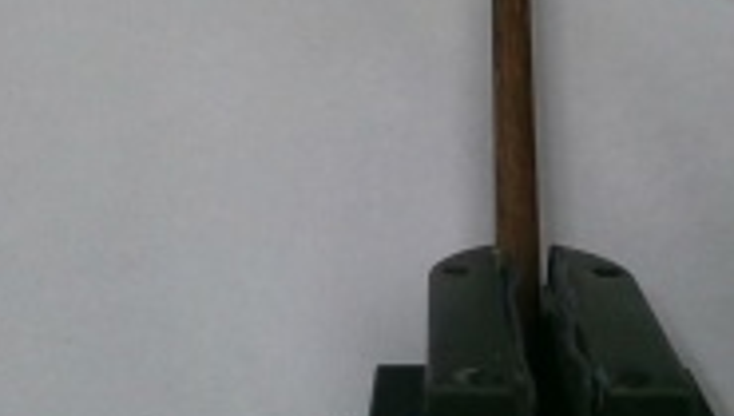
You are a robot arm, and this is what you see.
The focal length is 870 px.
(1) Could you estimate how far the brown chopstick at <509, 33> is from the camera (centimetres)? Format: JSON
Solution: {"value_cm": 12.3}
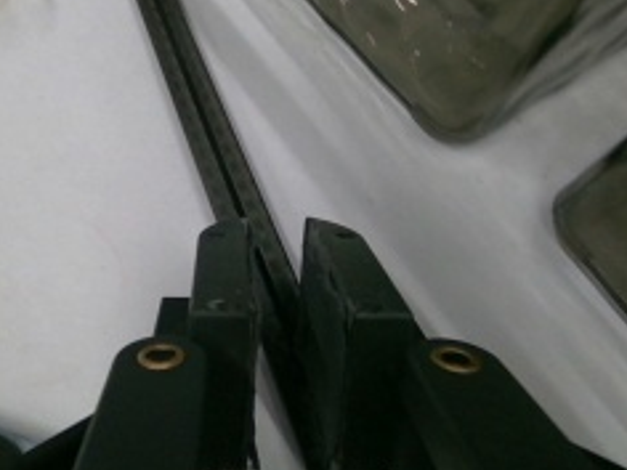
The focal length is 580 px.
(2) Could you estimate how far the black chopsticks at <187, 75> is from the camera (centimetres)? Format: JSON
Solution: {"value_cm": 13.9}
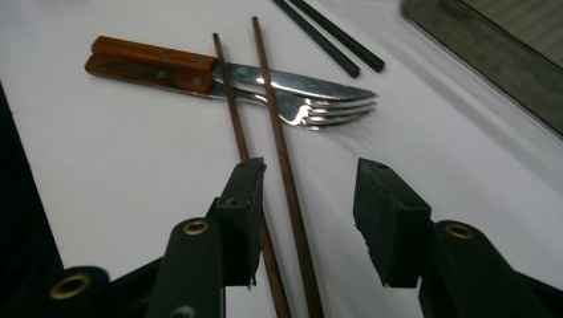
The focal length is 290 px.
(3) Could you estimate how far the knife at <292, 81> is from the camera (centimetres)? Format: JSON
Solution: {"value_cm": 19.0}
